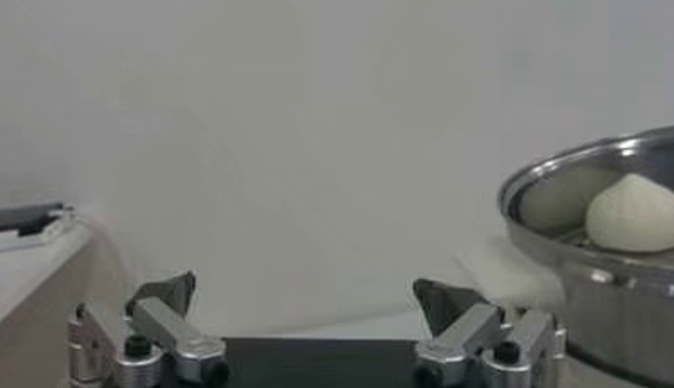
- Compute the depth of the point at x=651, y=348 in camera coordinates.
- around 12.6 inches
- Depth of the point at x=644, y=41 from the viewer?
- around 25.7 inches
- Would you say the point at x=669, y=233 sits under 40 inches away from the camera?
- yes
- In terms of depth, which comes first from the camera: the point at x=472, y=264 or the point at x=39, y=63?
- the point at x=472, y=264
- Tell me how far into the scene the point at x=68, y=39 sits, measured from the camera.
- around 25.9 inches
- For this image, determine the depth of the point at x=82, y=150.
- around 27.3 inches
